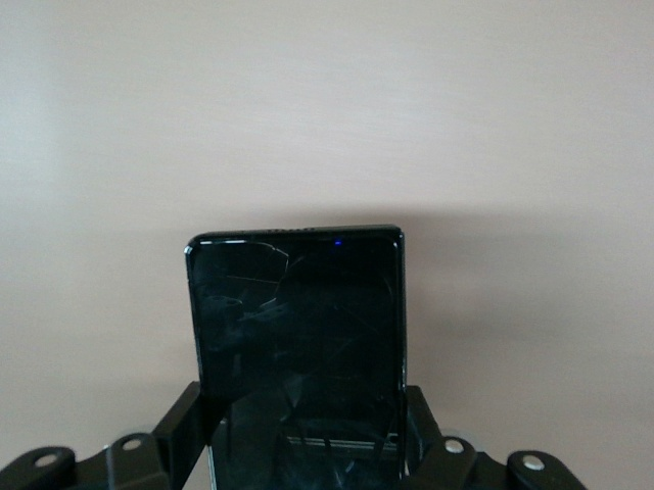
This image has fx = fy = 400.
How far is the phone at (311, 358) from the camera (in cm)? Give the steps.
Real size ~ 6.6 cm
Edges: (198, 362), (404, 356)
Apparent size = sqrt((404 - 198)**2 + (362 - 356)**2) = 206 px
Depth = focal length * real size / apparent size = 400 * 6.6 / 206 = 12.8 cm
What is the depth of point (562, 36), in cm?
17.8
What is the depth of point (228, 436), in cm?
13.0
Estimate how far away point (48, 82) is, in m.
0.203
